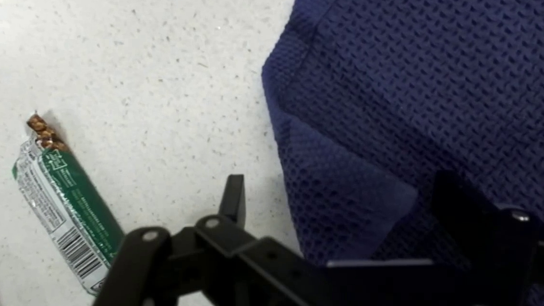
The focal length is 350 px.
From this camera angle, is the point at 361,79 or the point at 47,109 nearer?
the point at 361,79

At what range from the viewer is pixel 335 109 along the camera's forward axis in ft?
0.564

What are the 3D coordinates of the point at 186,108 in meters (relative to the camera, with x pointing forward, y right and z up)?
(0.202, -0.049, 0.026)

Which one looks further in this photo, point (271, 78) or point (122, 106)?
point (122, 106)

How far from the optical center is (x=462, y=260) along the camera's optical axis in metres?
0.162

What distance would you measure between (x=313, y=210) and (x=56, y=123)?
0.187 m

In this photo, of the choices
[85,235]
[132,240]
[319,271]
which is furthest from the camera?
[85,235]

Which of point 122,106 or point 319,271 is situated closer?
point 319,271

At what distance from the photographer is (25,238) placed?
0.280m

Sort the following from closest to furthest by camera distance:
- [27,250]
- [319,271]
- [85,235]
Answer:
[319,271], [85,235], [27,250]

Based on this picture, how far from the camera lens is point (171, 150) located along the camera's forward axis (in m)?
0.211

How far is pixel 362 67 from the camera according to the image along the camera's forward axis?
0.162 metres

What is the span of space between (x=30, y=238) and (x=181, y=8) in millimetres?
221

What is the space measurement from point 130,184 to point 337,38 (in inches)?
6.13

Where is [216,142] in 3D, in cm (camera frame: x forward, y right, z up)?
(20.0, -3.2, 0.6)

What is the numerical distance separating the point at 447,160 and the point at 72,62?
0.730 ft

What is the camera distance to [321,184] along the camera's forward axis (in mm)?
157

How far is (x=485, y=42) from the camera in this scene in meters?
0.148

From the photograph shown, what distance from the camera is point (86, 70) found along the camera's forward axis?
219 millimetres

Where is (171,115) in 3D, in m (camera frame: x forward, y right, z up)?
(0.206, -0.059, 0.022)

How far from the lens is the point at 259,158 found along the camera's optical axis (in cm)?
19.3

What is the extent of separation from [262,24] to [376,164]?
9.0 cm

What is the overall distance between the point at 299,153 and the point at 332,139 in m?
0.023
